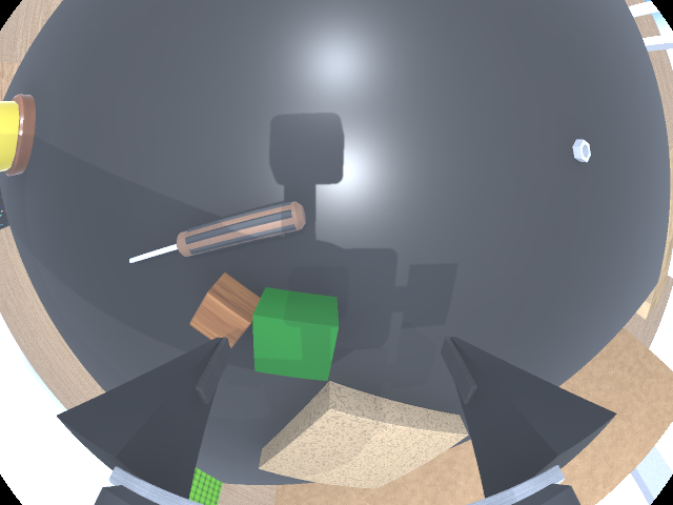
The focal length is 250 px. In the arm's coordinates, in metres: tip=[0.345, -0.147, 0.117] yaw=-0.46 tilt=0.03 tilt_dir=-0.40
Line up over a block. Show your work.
Block: at (294, 334)
Going straight down, the gripper lands at: (333, 287)
Error right in the image: about -0.021 m
Error up in the image: about -0.012 m
Image right, in the arm's axes = (cos(yaw), sin(yaw)) = (cos(-0.46), sin(-0.46)) = (0.896, -0.444)
Image up, in the arm's axes = (-sin(yaw), cos(yaw)) = (0.444, 0.896)
Move = error right * image right + error up * image up = -0.021 * (0.896, -0.444) + (-0.012) * (0.444, 0.896) = (-0.024, -0.001) m
Goal = tip + move = (0.345, -0.147) + (-0.024, -0.001) = (0.321, -0.148) m
Length of the move = sqrt((-0.024)^2 + (-0.001)^2) = 0.024 m
Lined up before moving (within 0.02 m)? 0.024 >= 0.02, so no
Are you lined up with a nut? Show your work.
Nut: at (578, 150)
Going straight down, the gripper lands at: (333, 287)
Error right in the image: about 0.186 m
Error up in the image: about 0.106 m
Image right, in the arm's axes = (cos(yaw), sin(yaw)) = (cos(-0.46), sin(-0.46)) = (0.896, -0.444)
Image up, in the arm's axes = (-sin(yaw), cos(yaw)) = (0.444, 0.896)
Move = error right * image right + error up * image up = 0.186 * (0.896, -0.444) + 0.106 * (0.444, 0.896) = (0.214, 0.012) m
Goal = tip + move = (0.345, -0.147) + (0.214, 0.012) = (0.559, -0.135) m
Length of the move = sqrt(0.214^2 + 0.012^2) = 0.214 m
Lined up (within 0.02 m)? 0.214 >= 0.02, so no
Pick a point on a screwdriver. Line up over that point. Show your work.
Screwdriver: at (237, 230)
Going straight down, the gripper lands at: (333, 287)
Error right in the image: about -0.050 m
Error up in the image: about 0.041 m
Image right, in the arm's axes = (cos(yaw), sin(yaw)) = (cos(-0.46), sin(-0.46)) = (0.896, -0.444)
Image up, in the arm's axes = (-sin(yaw), cos(yaw)) = (0.444, 0.896)
Move = error right * image right + error up * image up = -0.050 * (0.896, -0.444) + 0.041 * (0.444, 0.896) = (-0.027, 0.059) m
Goal = tip + move = (0.345, -0.147) + (-0.027, 0.059) = (0.318, -0.088) m
Length of the move = sqrt((-0.027)^2 + 0.059^2) = 0.065 m
Lined up before moving (within 0.02 m)? 0.065 >= 0.02, so no
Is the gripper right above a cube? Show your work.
Cube: at (225, 310)
Going straight down, the gripper lands at: (333, 287)
Error right in the image: about -0.058 m
Error up in the image: about 0.000 m
Image right, in the arm's axes = (cos(yaw), sin(yaw)) = (cos(-0.46), sin(-0.46)) = (0.896, -0.444)
Image up, in the arm's axes = (-sin(yaw), cos(yaw)) = (0.444, 0.896)
Move = error right * image right + error up * image up = -0.058 * (0.896, -0.444) + 0.000 * (0.444, 0.896) = (-0.052, 0.026) m
Goal = tip + move = (0.345, -0.147) + (-0.052, 0.026) = (0.293, -0.121) m
Length of the move = sqrt((-0.052)^2 + 0.026^2) = 0.058 m
Lined up (within 0.02 m)? 0.058 >= 0.02, so no
